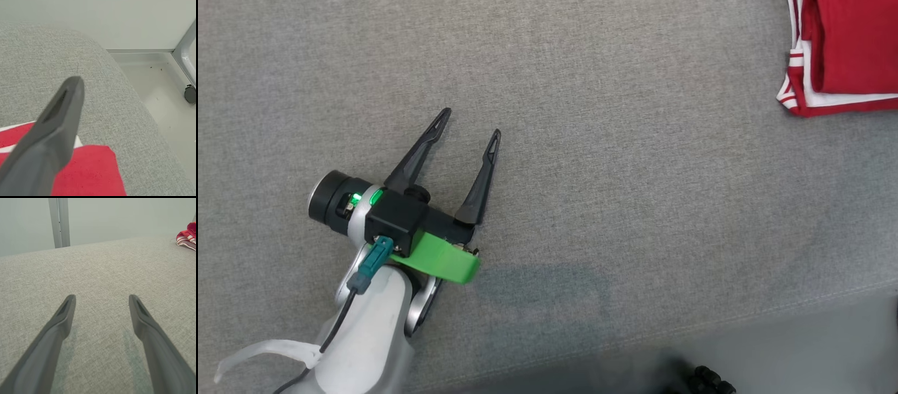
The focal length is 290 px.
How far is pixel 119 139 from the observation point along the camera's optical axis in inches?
10.76

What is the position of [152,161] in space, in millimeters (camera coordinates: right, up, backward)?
(49, -57, -264)

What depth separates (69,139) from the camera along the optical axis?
0.093m

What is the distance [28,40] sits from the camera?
1.081 ft

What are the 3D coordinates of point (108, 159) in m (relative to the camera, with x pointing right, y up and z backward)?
(0.008, -0.042, -0.205)

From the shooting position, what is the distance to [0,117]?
0.250m

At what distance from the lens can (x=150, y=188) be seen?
24.5cm

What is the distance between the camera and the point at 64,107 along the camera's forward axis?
3.73 inches

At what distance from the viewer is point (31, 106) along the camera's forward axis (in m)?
0.268

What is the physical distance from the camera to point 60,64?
12.55 inches

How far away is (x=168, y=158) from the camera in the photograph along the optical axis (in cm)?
27.3
